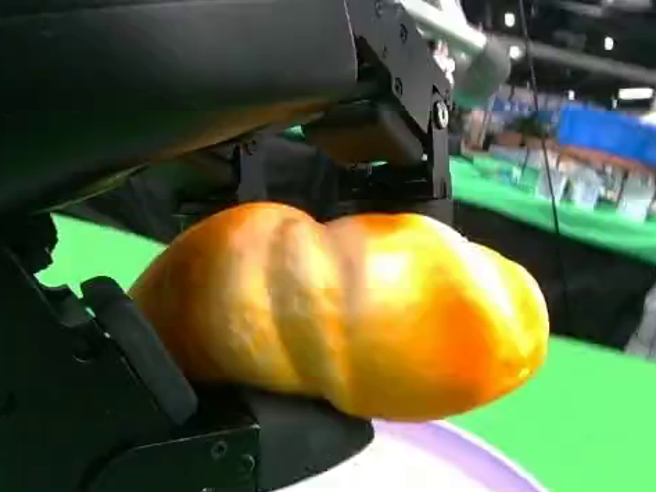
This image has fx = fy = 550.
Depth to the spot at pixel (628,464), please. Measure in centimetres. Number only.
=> 30.8
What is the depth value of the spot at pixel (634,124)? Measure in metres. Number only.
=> 0.911
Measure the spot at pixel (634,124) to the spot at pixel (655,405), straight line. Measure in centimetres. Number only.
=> 67.8
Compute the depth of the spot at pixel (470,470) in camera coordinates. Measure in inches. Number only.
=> 9.8
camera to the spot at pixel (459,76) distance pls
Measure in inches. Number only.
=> 65.2
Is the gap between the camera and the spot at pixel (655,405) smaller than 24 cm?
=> no
